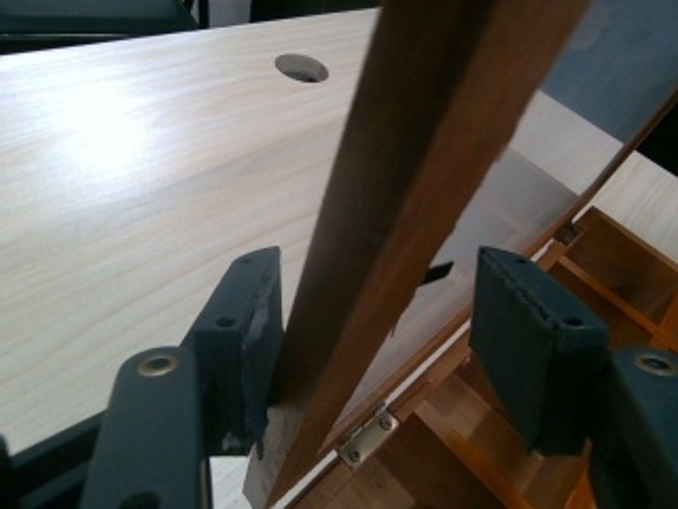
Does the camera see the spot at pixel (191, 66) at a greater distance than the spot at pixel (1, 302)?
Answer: Yes.
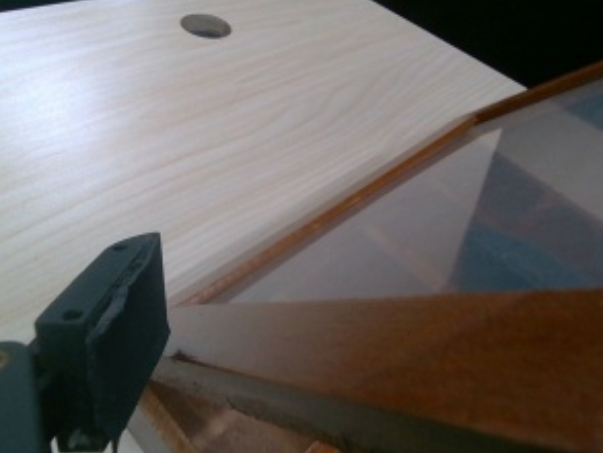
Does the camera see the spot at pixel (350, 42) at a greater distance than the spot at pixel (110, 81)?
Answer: Yes.
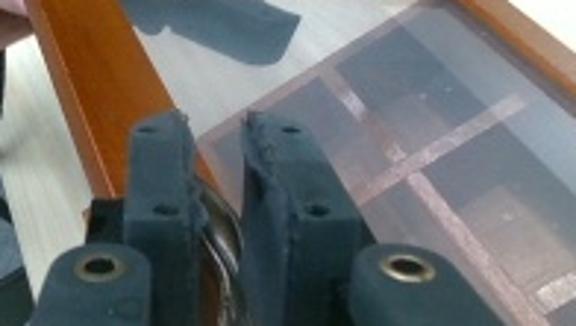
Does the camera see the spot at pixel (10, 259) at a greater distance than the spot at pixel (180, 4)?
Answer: Yes.
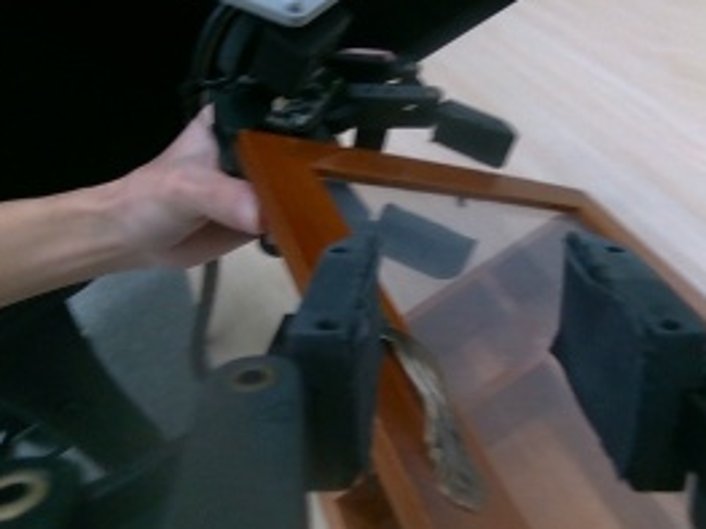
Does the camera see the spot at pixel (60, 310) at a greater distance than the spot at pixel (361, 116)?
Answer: Yes.
